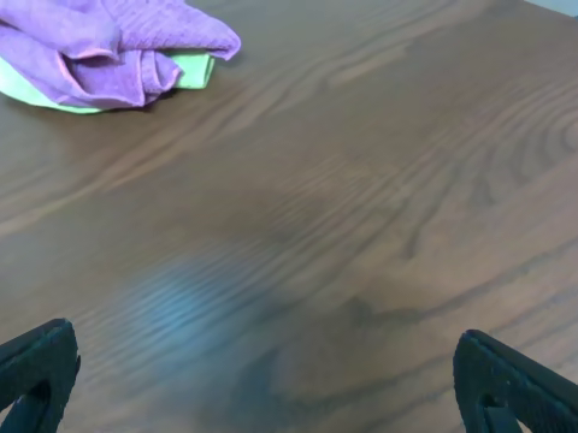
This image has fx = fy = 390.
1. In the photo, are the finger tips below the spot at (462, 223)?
yes
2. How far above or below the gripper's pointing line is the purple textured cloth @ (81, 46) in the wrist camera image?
65 mm up
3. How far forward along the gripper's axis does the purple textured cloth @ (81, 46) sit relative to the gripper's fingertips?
271 mm
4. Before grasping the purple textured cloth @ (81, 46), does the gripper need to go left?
yes
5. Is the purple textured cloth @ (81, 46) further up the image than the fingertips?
yes
